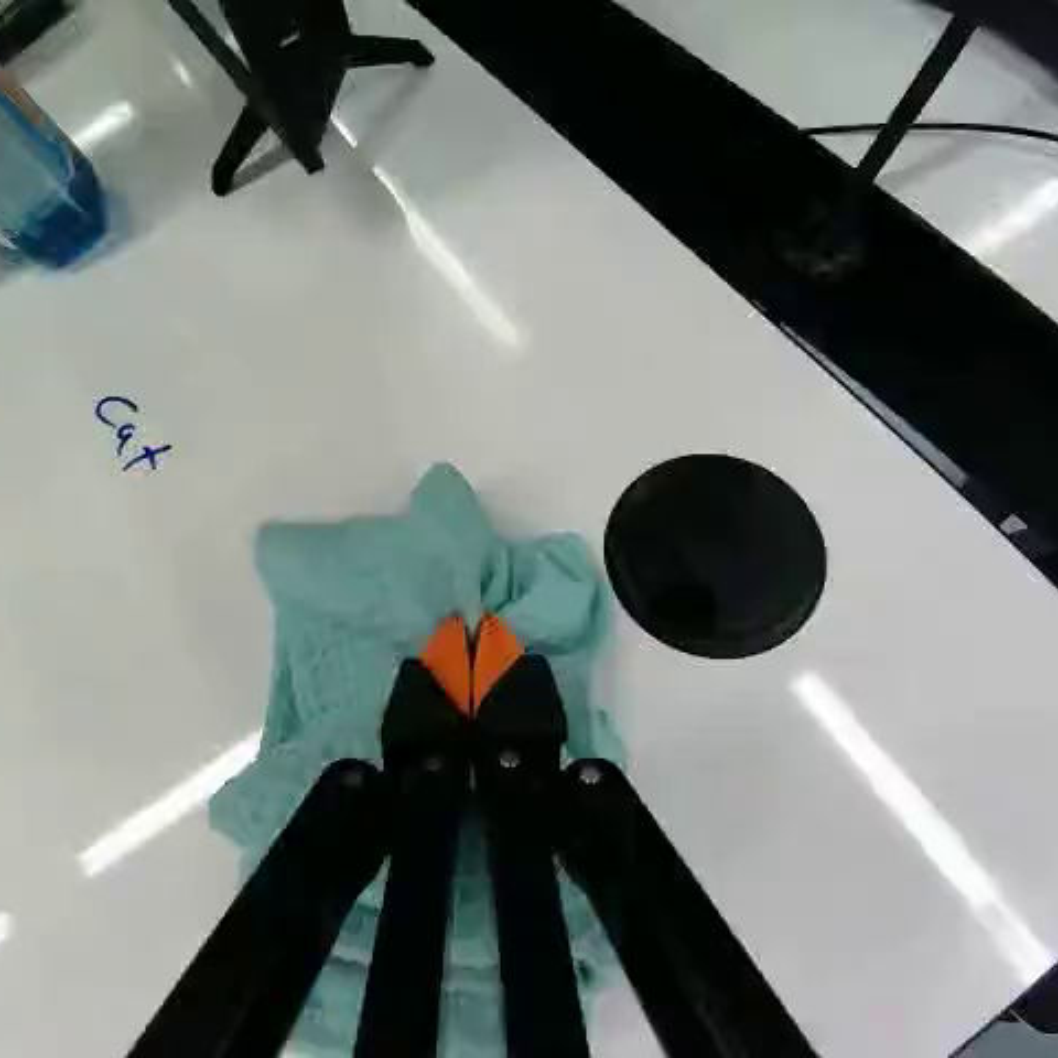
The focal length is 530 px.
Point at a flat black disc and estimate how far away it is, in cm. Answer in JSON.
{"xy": [717, 556], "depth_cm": 22.1}
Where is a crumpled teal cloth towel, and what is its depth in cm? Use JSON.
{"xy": [347, 574], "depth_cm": 20.1}
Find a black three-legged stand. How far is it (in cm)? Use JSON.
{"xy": [281, 67], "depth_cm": 21.8}
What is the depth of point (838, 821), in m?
0.189
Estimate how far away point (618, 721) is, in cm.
21.0
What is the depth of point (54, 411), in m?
0.291
